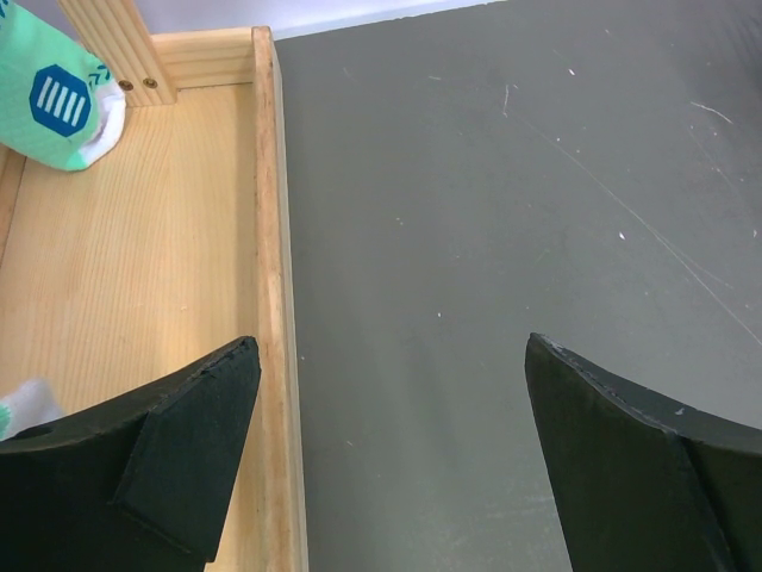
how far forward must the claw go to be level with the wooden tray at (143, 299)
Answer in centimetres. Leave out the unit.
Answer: 13.4
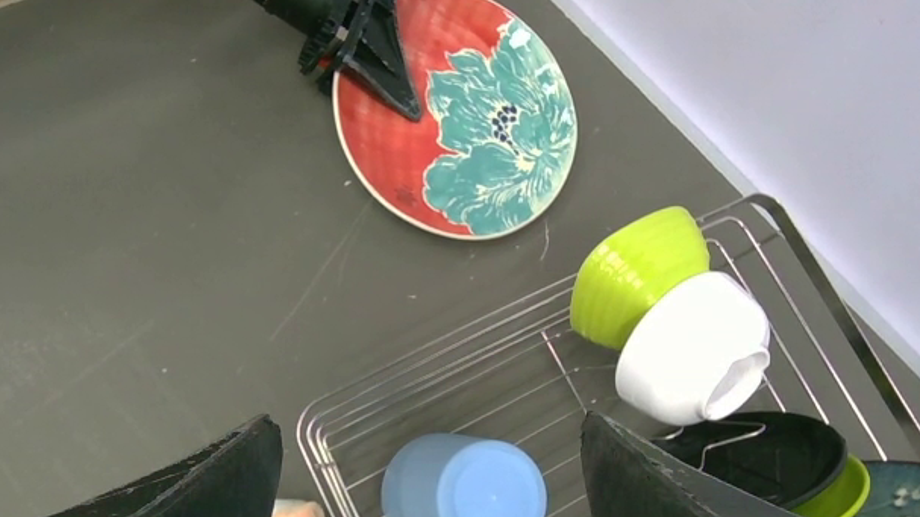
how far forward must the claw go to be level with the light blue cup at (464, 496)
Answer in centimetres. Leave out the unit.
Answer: 5.7
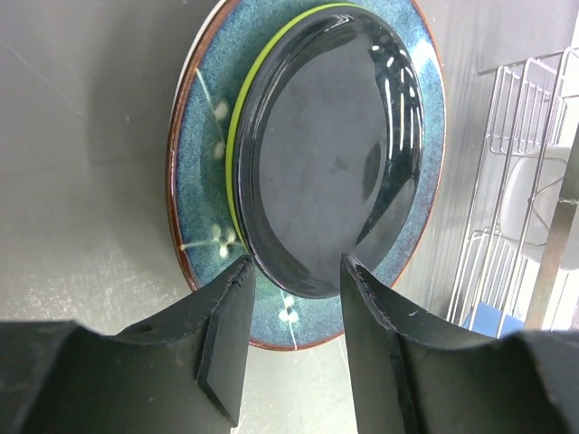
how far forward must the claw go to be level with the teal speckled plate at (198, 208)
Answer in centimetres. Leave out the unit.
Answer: 1.6
